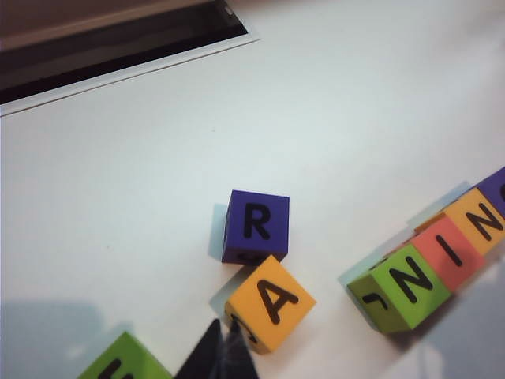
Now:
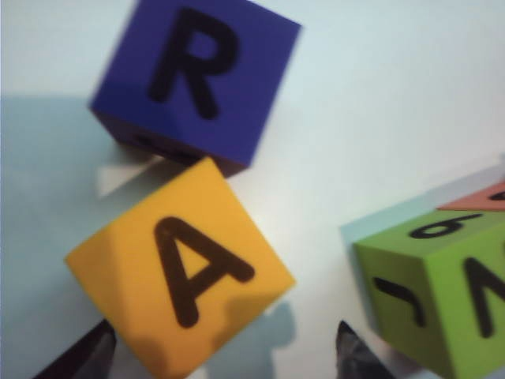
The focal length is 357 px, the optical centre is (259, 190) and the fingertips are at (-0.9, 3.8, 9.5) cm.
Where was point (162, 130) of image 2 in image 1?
[252, 247]
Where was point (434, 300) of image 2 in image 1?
[383, 291]
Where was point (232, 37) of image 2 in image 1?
[266, 208]
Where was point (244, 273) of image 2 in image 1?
[294, 300]
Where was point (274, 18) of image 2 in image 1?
[278, 197]
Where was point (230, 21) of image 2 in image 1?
[264, 203]
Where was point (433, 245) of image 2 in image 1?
[375, 269]
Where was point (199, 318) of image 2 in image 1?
[280, 320]
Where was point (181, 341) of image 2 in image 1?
[275, 331]
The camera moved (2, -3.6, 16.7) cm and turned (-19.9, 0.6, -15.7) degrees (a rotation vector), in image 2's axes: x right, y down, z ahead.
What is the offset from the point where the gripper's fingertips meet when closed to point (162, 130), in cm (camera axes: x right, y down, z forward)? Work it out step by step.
In image 1: (252, 247)
Lens distortion: small
Corrected for the turn = (252, 247) rotated by (19.9, -0.6, 15.7) degrees = (250, 119)
Shift in x = 250 - 162 = 88 px
Pixels from centre = 250 - 259 = -9 px
Depth = (focal length * move right - pixels from centre * move ahead) / shift = (357 * 2 - (-9) * 16.7) / 88 = (714 - (-150.3)) / 88 = 864.3 / 88 = 9.8 cm
Right of the camera = (x - centre x) * depth / focal length = (162 - 259) * 9.8 / 357 = -2.7 cm
Down from the camera = (y - centre y) * depth / focal length = (130 - 190) * 9.8 / 357 = -1.6 cm
Offset = (right, down, depth) - fingertips = (-2.7, -1.6, 9.8) - (-0.9, 3.8, 9.5) = (-1.8, -5.4, 0.3) cm
Between the fingers? no
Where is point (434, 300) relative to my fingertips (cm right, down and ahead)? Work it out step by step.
In image 1: (383, 291)
Lens distortion: small
Corrected for the turn = (383, 291) rotated by (19.9, -0.6, 15.7) degrees = (359, 193)
Shift in y = 193 - 300 = -107 px
Pixels from centre = 193 - 190 = 3 px
Depth = (focal length * move down - pixels from centre * move ahead) / shift = (357 * (-3.6) - 3 * 16.7) / (-107) = (-1285.2 - 50.1) / (-107) = -1335.3 / (-107) = 12.5 cm
Right of the camera = (x - centre x) * depth / focal length = (434 - 259) * 12.5 / 357 = 6.1 cm
Down from the camera = (y - centre y) * depth / focal length = (300 - 190) * 12.5 / 357 = 3.9 cm
Offset = (right, down, depth) - fingertips = (6.1, 3.9, 12.5) - (-0.9, 3.8, 9.5) = (7.0, 0.1, 3.0) cm
Between the fingers? no
